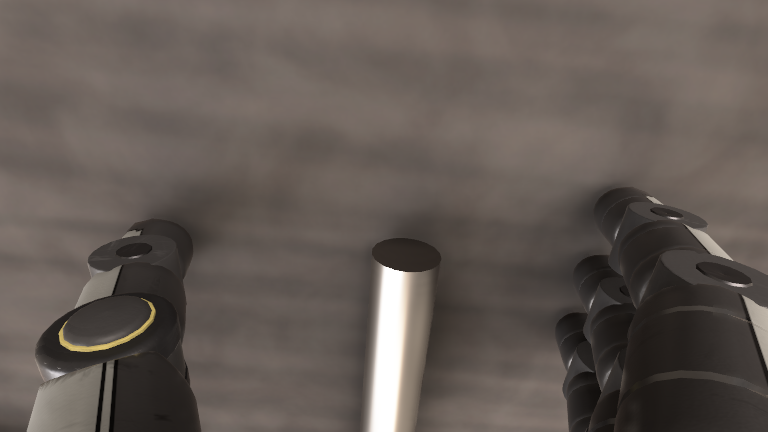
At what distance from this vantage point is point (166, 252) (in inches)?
4.99

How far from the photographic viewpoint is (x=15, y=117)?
0.14 m

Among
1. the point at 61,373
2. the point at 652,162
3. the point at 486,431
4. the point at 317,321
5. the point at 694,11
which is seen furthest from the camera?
the point at 486,431

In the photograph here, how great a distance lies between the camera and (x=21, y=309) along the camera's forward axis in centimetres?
17.9

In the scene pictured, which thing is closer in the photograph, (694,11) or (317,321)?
(694,11)

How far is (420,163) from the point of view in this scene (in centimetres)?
14.8

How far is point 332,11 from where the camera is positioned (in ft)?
0.42

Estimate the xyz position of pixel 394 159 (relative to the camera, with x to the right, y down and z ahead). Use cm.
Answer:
(0.4, -2.3, 14.7)

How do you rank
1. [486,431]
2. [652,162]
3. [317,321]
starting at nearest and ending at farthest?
[652,162] → [317,321] → [486,431]

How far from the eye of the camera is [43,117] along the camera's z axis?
0.468 feet

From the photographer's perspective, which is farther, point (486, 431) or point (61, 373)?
point (486, 431)

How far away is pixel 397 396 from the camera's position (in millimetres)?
160

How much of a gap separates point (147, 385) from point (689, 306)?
0.11 m

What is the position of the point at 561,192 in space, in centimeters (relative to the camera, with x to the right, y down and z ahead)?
(7.3, -1.0, 15.1)

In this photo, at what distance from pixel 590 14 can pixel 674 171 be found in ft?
0.23

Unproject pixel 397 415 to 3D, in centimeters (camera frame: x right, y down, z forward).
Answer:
(0.6, 8.9, 16.5)

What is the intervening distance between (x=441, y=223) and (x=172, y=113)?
0.12 m

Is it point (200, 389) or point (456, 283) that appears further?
point (200, 389)

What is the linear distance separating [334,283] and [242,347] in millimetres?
62

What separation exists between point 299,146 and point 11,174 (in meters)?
0.12

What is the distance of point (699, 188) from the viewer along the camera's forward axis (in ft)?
0.49

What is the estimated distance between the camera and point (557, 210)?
0.507 feet

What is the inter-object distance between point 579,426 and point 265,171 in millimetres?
144
